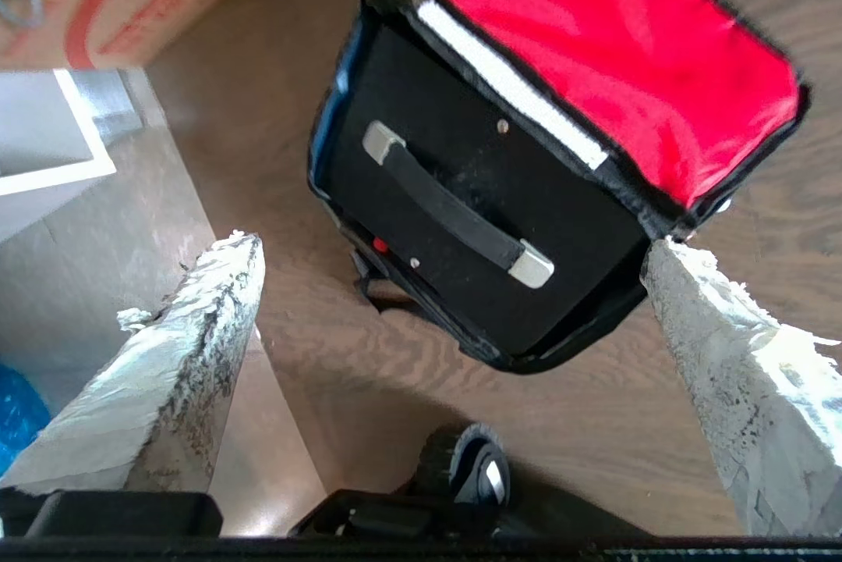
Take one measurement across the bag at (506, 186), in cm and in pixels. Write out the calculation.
Actual size: about 35.6 cm
Endpoints: (311, 186), (737, 186)
Size in pixels = 737 - 311 = 426 px
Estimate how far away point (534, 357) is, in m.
0.43
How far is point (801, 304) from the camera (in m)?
0.44
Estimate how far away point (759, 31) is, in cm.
38.8
